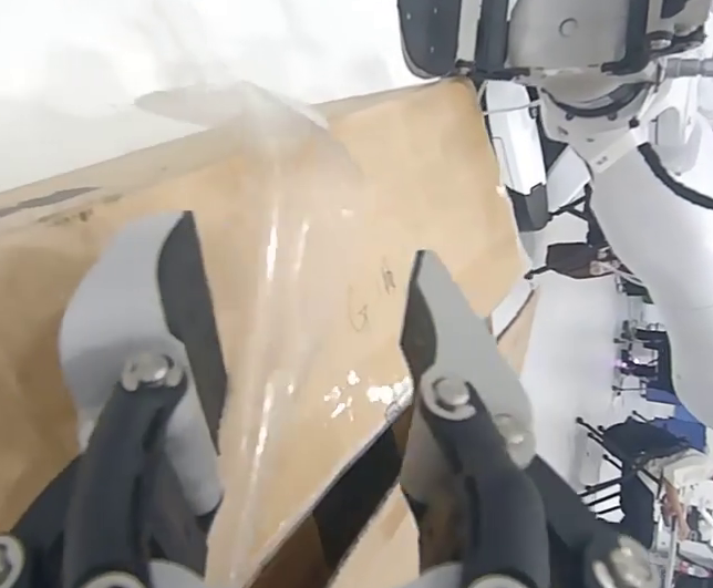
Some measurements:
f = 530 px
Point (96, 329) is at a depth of 8.5 centimeters.
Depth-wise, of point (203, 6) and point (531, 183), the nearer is point (203, 6).
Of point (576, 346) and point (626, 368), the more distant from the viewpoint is point (626, 368).
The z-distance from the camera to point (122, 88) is 28.9 centimeters.
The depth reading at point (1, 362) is 10.3 centimeters.
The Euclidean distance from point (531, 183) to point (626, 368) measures 458.7 centimeters.
